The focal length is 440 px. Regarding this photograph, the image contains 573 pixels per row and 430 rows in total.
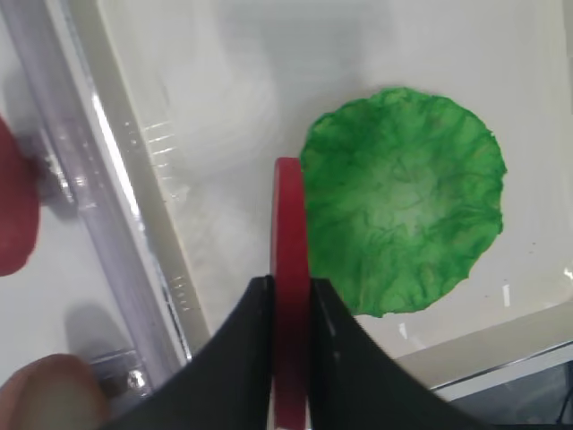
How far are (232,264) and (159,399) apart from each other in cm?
18.1

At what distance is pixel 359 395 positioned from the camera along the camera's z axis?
0.066 metres

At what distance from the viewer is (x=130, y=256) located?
23.6cm

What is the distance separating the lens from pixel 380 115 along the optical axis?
21.6 cm

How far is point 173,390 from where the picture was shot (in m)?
0.068

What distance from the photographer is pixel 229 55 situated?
0.722ft

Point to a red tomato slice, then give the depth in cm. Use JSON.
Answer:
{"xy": [290, 232], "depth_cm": 11.2}

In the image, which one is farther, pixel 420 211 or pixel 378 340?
pixel 378 340

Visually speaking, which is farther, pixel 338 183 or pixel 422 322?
pixel 422 322

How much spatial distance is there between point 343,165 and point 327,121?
0.077 feet

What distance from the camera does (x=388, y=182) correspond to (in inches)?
8.80

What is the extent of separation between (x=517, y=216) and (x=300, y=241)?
19.8 centimetres

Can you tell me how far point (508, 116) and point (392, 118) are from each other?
7.4 cm

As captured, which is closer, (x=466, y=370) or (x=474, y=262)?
(x=474, y=262)

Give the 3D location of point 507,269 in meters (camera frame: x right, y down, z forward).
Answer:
(0.132, 0.044, 0.267)

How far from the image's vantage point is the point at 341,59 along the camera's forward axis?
226 mm

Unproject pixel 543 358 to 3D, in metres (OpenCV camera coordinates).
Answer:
(0.153, 0.098, 0.265)

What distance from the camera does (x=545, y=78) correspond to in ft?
0.785
